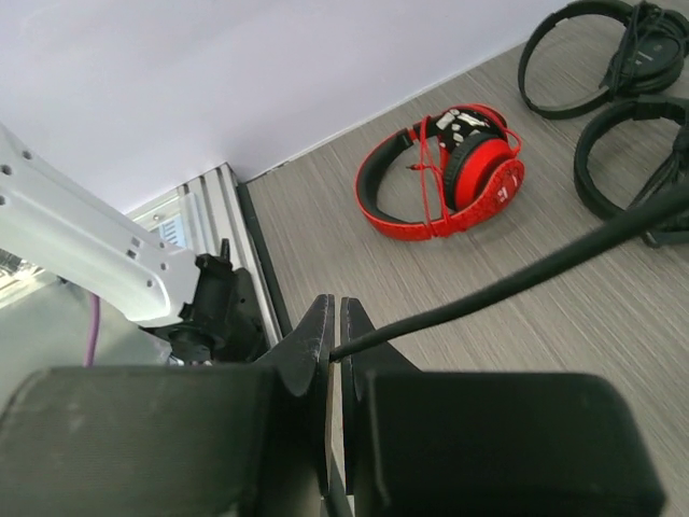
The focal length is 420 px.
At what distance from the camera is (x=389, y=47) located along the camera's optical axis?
610mm

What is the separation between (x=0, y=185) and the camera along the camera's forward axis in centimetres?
24.0

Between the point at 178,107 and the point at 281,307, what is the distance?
31.6 cm

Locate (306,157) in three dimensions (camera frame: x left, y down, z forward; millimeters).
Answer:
(59, -148, 625)

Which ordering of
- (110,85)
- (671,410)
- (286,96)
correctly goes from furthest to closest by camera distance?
1. (286,96)
2. (110,85)
3. (671,410)

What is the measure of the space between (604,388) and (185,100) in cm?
63.3

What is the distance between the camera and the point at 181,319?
13.62 inches

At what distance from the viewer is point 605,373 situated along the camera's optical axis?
36.7cm

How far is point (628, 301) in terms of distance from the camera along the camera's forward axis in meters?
0.392

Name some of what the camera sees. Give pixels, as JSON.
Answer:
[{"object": "cable", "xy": [517, 284]}]

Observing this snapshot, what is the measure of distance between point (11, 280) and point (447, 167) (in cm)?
69.1

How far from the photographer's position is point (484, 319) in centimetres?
42.4

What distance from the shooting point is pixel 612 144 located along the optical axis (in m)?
0.480

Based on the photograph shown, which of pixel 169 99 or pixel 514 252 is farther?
pixel 169 99

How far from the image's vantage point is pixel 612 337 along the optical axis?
380 mm

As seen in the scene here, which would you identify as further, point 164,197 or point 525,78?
point 164,197

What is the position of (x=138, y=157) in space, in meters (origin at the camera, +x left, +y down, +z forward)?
(0.305, -0.147, 0.615)

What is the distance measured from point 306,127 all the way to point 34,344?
1.677 ft
